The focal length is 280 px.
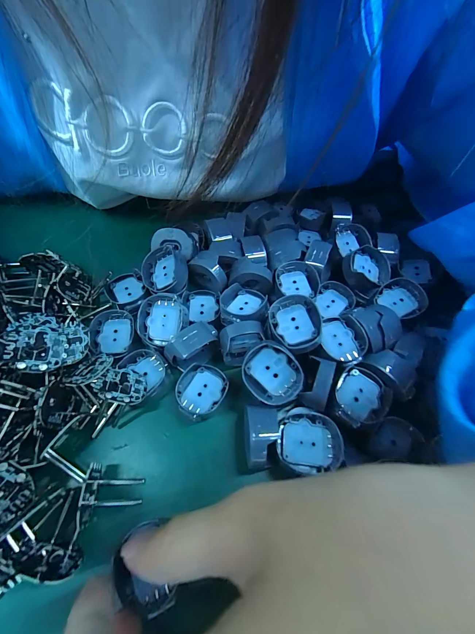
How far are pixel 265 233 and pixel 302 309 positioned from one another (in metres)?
0.066

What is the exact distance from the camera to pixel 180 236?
0.588 feet

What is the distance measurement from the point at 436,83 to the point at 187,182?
14.3cm

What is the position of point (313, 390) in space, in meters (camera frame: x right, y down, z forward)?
(0.036, 0.035, 0.131)

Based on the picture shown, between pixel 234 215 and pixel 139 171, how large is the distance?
0.066 meters

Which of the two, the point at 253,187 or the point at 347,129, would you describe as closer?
the point at 347,129

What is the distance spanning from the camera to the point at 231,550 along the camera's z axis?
0.071 m

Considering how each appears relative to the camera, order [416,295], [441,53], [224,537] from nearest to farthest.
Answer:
[224,537], [441,53], [416,295]

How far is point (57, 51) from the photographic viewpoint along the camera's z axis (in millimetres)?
130

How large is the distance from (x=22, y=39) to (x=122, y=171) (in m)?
0.065

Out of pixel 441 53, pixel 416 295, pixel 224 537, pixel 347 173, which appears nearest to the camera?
pixel 224 537

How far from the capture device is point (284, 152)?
0.555ft

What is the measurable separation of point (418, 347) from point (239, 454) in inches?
4.33

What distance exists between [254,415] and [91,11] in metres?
0.192

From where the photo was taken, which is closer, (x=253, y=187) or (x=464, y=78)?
(x=464, y=78)

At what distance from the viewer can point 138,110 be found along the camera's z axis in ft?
0.522

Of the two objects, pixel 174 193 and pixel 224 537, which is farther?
pixel 174 193

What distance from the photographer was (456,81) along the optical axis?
0.130m

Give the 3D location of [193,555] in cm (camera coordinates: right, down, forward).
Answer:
(-1.2, 6.7, 7.8)

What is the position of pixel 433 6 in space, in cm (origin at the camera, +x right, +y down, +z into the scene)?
(7.6, -12.0, 10.8)

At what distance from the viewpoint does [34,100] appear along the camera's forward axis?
0.145 m

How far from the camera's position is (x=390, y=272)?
0.580ft

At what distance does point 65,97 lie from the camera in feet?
0.463
